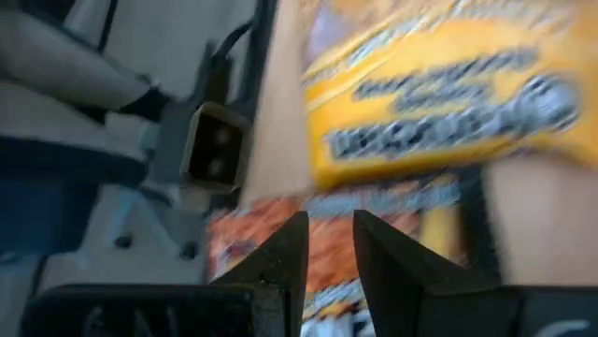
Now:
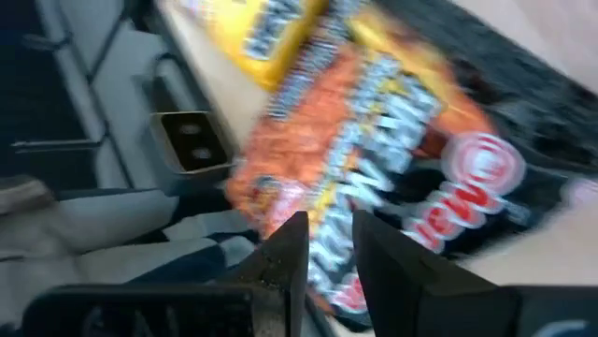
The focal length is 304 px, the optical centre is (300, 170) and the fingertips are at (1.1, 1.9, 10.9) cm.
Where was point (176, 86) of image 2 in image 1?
[237, 73]
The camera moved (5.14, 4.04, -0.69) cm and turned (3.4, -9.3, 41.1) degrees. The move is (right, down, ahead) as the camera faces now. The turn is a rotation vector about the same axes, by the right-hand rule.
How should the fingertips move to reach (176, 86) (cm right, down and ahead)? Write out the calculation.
Match in image 1: (237, 73)
Lens distortion: small
Without the rotation = (237, 73) rotated by (-3.4, 9.3, -41.1) degrees = (244, 139)
Parallax in x = 244 - 176 = 68 px
Pixels from centre = 244 - 300 = -56 px
Depth = (focal length × move right - pixels from centre × move ahead) / parallax = (304 × 5.14 - (-56) × (-0.69)) / 68 = (1562.56 - 38.64) / 68 = 1523.92 / 68 = 22.4 cm
Right of the camera = (x - centre x) × depth / focal length = (176 - 300) × 22.4 / 304 = -9.1 cm
Down from the camera = (y - centre y) × depth / focal length = (86 - 170) × 22.4 / 304 = -6.2 cm
From the fingertips = (right, down, depth) - fingertips = (-9.1, -6.2, 22.4) - (1.1, 1.9, 10.9) = (-10.2, -8.1, 11.5) cm
Would the fingertips close on that exact spot? no
